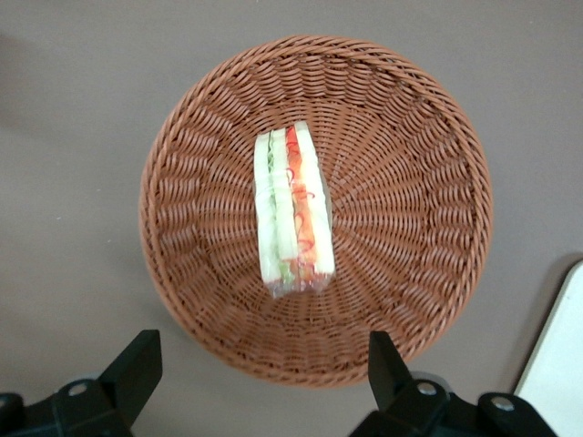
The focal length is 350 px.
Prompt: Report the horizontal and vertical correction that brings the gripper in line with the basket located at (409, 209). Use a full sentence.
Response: To line the gripper up with the basket located at (409, 209), it should move 12.2 centimeters to the right and 3.6 centimeters up.

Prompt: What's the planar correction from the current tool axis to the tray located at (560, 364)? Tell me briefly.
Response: It's 28.6 centimeters to the right and 12.4 centimeters down.

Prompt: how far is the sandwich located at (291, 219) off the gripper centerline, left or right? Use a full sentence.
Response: Compared with the fingertips, the sandwich located at (291, 219) sits off to the side by 1.1 centimeters to the right.

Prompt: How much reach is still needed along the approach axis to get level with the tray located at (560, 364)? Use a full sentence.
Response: The gripper's remaining advance to be level with the tray located at (560, 364) is 17.7 centimeters.

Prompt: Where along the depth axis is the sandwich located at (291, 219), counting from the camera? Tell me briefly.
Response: The sandwich located at (291, 219) sits 23.5 centimeters from the camera.

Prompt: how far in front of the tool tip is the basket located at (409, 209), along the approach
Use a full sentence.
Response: To be level with the basket located at (409, 209), the gripper must still advance 17.7 centimeters.

